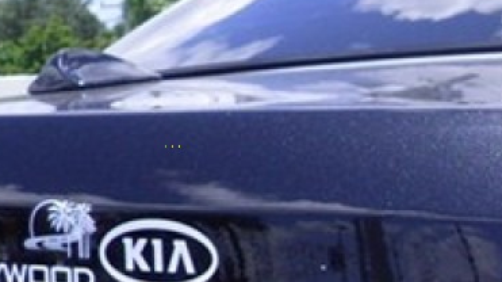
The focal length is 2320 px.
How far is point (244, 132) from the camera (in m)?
1.165
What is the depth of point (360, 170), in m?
1.125
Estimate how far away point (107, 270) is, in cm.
113.7
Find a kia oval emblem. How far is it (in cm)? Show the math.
Location: (158, 256)
Opposite edges: (99, 248), (218, 262)
Size in the image = √((218 - 99)² + (262 - 248)²) = 120 px
Physical size ≈ 5.8 cm
Distance from the camera = focal length · physical size / size in the image = 2320 · 5.8 / 120 = 112.1 cm
